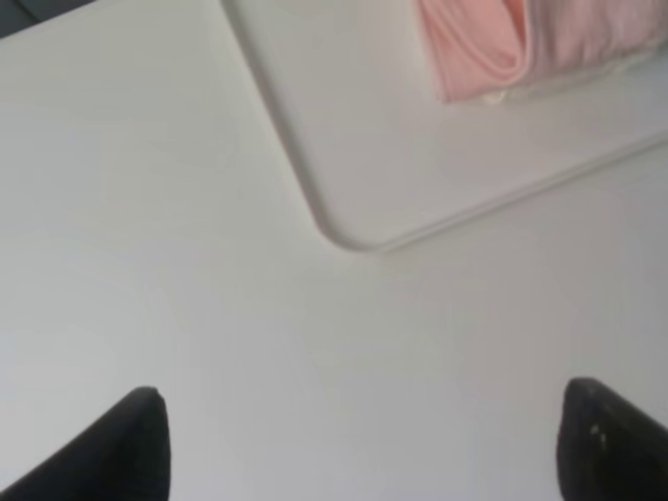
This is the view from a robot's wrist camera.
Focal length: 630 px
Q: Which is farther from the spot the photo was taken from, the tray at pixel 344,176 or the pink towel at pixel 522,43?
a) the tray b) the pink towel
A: a
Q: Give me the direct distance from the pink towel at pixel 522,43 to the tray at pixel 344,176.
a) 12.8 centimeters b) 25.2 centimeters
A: a
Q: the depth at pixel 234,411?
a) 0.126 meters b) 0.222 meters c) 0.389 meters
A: c
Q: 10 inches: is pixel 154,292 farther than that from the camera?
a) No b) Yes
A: b
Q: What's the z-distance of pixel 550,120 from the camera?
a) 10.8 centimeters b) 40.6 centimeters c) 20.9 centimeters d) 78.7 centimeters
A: b
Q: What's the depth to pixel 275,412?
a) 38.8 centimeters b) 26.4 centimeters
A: a
